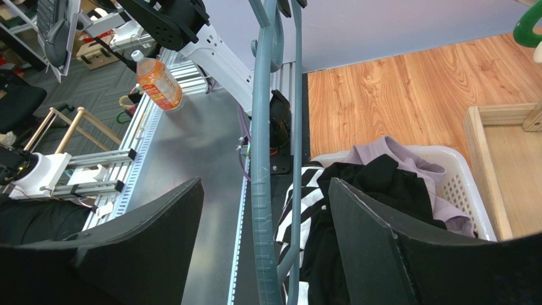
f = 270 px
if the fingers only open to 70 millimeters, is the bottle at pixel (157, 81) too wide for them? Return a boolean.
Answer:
true
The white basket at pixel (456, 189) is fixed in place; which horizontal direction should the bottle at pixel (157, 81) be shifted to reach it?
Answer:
right
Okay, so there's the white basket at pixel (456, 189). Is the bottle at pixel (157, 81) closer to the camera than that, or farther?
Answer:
farther
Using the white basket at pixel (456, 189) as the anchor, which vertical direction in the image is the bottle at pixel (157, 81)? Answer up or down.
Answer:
up
